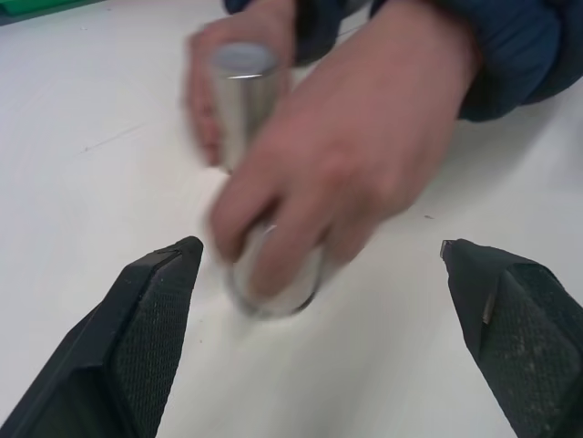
Which of pixel <176, 269> and pixel <276, 321> is at the front, depth-wise? Tell me briefly.

In the comparison between pixel <176, 269> and pixel <276, 321>, the closer to the camera is pixel <176, 269>.

Please determine how far apart pixel <138, 265> and pixel <224, 118> are. Measure in cm. A rough figure will do. Tell me briefly.

The 3D distance between pixel <138, 265> and pixel <224, 118> comes to 15 centimeters.

Which one's further back, pixel <314, 295> or pixel <138, 265>? Tell me briefly.

Out of pixel <314, 295> and pixel <138, 265>, the one further from the camera is pixel <314, 295>.

Pixel <135, 283> and pixel <224, 118>: which is further from the camera? Tell me briefly.

Out of pixel <135, 283> and pixel <224, 118>, the one further from the camera is pixel <224, 118>.

Pixel <135, 283> and pixel <314, 295>: distance, in cm? A rough figure will do. Tell me briefly.

Taking depth into account, pixel <135, 283> and pixel <314, 295> are 16 centimeters apart.

Length of the straight line joining pixel <497, 315> and pixel <276, 321>, in cm? A rough figure will do. Tell me briefly.

The distance separating pixel <497, 315> and pixel <276, 321> is roughly 15 centimeters.

In this picture, how far from the camera is pixel <497, 315>, in cm? A rough figure will do. Tell me briefly.

The depth of pixel <497, 315> is 7 centimeters.

